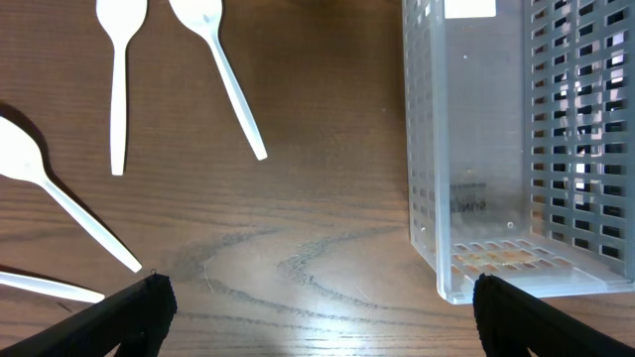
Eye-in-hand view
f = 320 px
Tell me if the white utensil handle at (91,224) is further right than the fingers. Return a boolean. false
In gripper-forward terms, how far away is the white spoon at (21,157) from the tips? 16.1cm
Exercise: find the lateral displacement from the fingertips to the white spoon at (21,157). left: 23.4cm
How far must I push the gripper forward so the fingertips line up with the white utensil handle at (91,224)? 14.8cm
